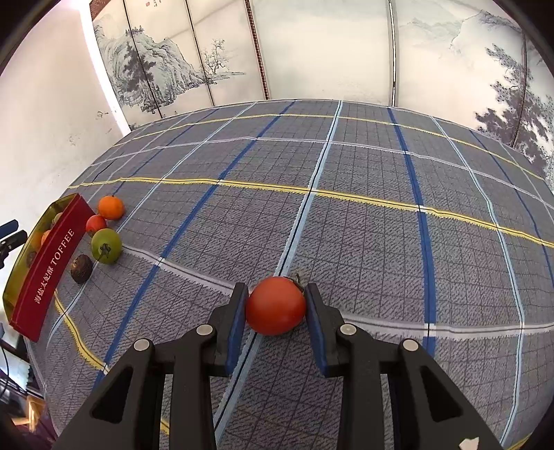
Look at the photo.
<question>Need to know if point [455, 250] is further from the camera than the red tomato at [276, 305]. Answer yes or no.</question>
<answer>yes</answer>
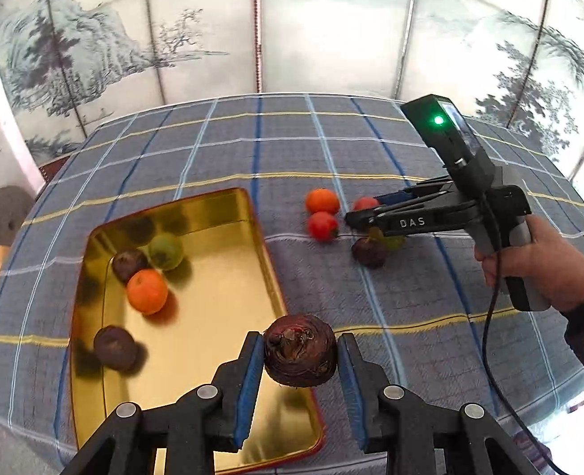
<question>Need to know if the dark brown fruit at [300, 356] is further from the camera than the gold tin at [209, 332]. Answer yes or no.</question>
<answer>no</answer>
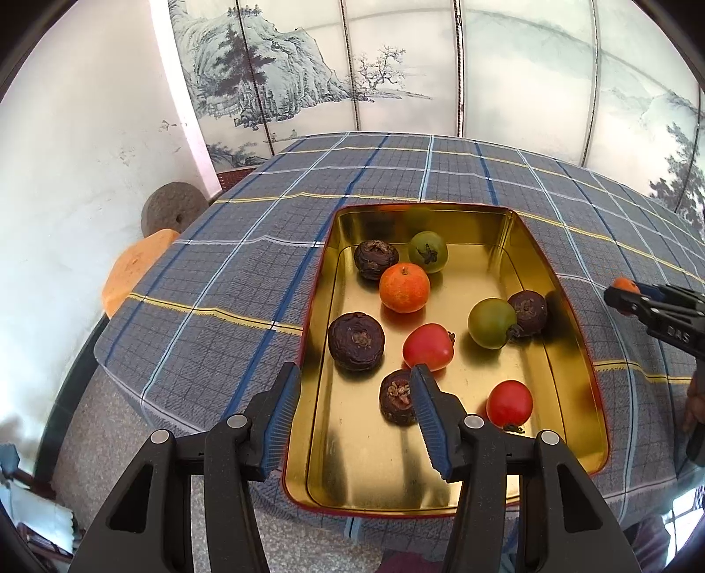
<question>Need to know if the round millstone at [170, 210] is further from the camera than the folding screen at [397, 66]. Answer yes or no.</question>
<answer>yes</answer>
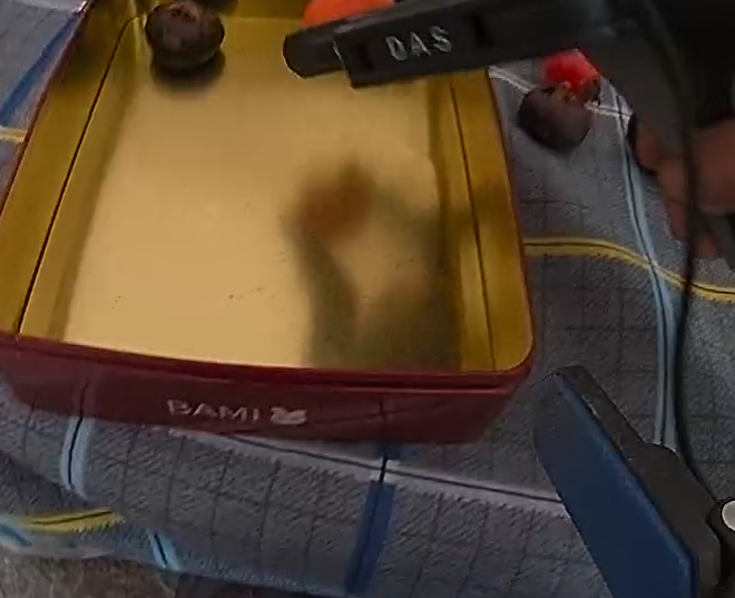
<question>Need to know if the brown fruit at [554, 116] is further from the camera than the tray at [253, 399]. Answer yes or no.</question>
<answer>yes</answer>
